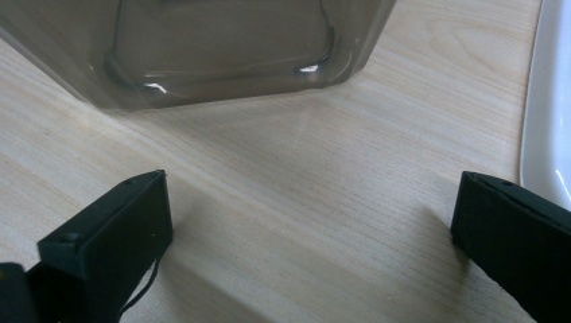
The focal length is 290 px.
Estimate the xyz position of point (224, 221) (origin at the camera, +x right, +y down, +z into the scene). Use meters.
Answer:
(-0.021, 0.021, 0.100)

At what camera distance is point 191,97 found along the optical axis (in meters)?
0.121

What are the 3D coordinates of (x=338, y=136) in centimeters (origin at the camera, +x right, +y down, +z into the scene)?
(2.1, -1.0, 11.5)

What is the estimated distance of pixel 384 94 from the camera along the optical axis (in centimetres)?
12.4

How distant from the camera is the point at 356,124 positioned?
117 mm

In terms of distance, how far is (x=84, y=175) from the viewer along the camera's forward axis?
0.354 ft

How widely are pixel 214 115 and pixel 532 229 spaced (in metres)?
0.105

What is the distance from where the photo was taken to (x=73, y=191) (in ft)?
0.345

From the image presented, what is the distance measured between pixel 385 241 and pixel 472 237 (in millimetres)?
26

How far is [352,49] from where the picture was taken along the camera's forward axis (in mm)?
129

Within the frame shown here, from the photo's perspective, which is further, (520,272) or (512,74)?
(512,74)

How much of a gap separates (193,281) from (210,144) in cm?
5.0

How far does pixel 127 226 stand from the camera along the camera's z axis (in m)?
0.064

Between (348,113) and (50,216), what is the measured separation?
0.380ft

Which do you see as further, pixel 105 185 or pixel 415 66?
pixel 415 66

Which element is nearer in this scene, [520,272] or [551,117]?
[520,272]

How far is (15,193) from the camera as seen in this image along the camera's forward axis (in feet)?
0.345
